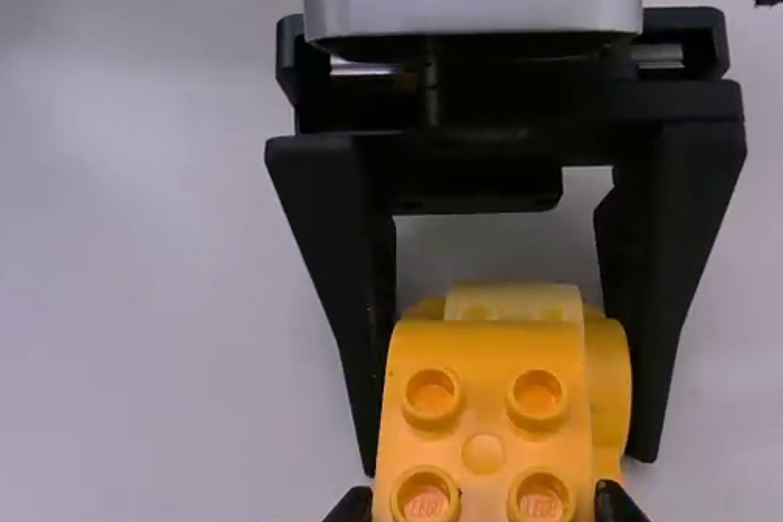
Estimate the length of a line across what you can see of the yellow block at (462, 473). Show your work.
Physical span ≈ 3.2 cm
Opposite edges: (378, 466), (594, 484)
Span in the image = √((594 - 378)² + (484 - 466)²) = 217 px
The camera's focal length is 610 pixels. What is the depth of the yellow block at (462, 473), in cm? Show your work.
Depth = focal length · physical span / span in the image = 610 · 3.2 / 217 = 9.0 cm
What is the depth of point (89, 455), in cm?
15.6
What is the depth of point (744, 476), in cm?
15.6
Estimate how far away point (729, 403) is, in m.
0.169
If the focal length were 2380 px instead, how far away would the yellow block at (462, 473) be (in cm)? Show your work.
Depth = focal length · physical span / span in the image = 2380 · 3.2 / 217 = 35.1 cm
